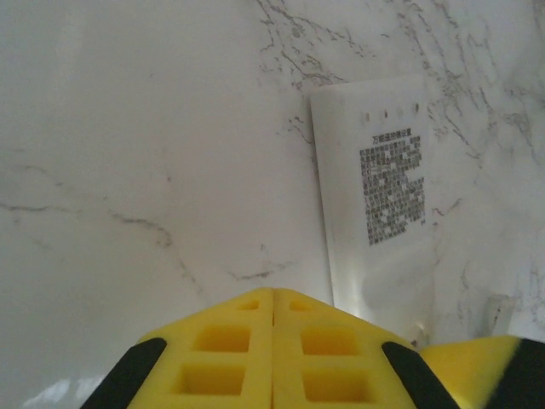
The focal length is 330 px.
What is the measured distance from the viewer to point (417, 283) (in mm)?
137

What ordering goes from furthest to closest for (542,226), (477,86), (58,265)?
(542,226), (477,86), (58,265)

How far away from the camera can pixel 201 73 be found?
0.316 ft

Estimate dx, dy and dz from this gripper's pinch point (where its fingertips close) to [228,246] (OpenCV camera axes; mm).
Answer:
(-15, -15, 14)

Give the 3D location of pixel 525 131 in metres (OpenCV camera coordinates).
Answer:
(0.164, -0.046, 0.213)

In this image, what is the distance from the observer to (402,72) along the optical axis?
0.142 m

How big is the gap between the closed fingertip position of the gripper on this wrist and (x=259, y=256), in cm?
2.4

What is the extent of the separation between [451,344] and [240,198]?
0.104 meters

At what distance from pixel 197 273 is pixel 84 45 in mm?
69

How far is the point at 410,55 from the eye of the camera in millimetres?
144

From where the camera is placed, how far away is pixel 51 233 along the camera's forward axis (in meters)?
0.082

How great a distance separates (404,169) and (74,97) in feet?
0.352

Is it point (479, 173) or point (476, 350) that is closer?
point (476, 350)

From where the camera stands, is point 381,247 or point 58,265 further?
point 381,247

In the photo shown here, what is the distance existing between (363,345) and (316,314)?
14 millimetres

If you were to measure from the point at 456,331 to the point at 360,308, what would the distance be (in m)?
0.117

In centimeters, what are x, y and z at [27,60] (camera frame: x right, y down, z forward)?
(-5.5, -3.2, 7.5)

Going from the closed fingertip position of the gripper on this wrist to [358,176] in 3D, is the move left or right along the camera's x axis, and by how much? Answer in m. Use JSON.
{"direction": "right", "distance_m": 0.029}

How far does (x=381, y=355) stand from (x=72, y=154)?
0.272ft

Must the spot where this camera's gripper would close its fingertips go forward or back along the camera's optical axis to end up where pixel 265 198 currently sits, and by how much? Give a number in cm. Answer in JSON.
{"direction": "forward", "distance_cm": 1.9}

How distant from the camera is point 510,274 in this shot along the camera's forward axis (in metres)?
0.232

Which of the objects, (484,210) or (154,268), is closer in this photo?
(154,268)

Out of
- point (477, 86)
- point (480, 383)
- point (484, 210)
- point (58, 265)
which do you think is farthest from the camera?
point (484, 210)

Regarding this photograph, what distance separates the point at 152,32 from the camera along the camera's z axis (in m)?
0.088

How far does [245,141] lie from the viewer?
10.7 centimetres

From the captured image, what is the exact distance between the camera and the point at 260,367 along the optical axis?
0.057 meters

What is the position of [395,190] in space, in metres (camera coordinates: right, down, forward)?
(0.045, -0.005, 0.121)
